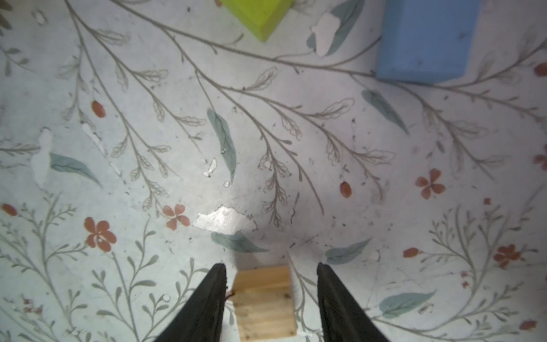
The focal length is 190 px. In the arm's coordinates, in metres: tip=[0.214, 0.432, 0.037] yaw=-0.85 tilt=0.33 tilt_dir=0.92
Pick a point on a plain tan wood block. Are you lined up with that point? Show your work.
Plain tan wood block: at (263, 302)
Going straight down, the gripper lands at: (269, 275)
Gap right in the image ≈ -0.001 m
Gap up in the image ≈ 0.000 m
Image right, in the arm's axes = (cos(yaw), sin(yaw)) = (cos(-0.85), sin(-0.85)) = (0.660, -0.751)
Image up, in the arm's axes = (-sin(yaw), cos(yaw)) = (0.751, 0.660)
Move = gap right × image right + gap up × image up = -0.001 × (0.660, -0.751) + 0.000 × (0.751, 0.660) = (-0.001, 0.001) m
Target = tip + move = (0.214, 0.432) + (-0.001, 0.001) = (0.213, 0.433) m
Length of the move = √((-0.001)² + 0.001²) = 0.001 m
Lined up (within 0.02 m)? 0.001 < 0.02, so yes
